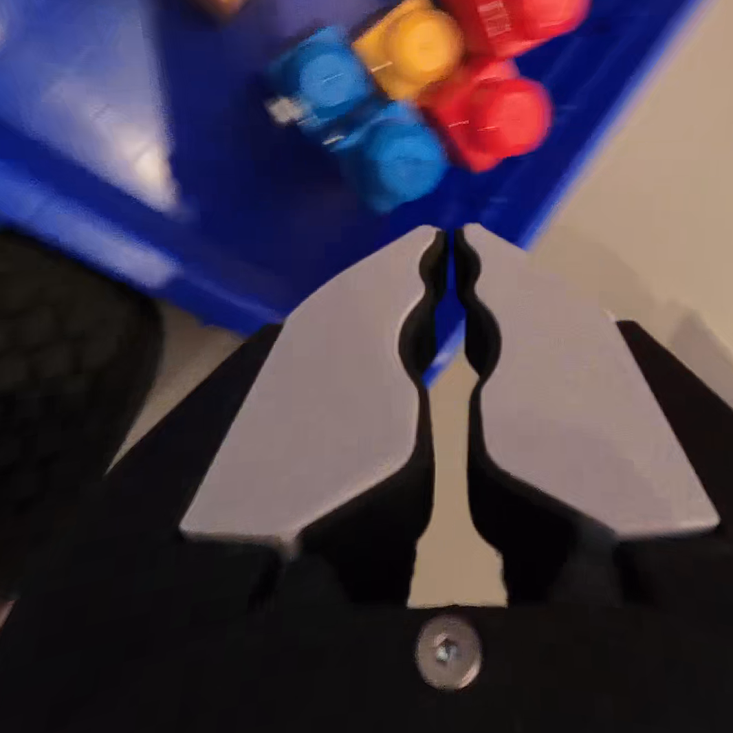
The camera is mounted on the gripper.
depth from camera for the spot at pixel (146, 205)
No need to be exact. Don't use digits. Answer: Twenty-five centimetres.
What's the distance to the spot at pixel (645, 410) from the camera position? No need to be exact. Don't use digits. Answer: Eight centimetres.
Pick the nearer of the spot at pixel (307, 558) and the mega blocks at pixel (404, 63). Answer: The spot at pixel (307, 558).
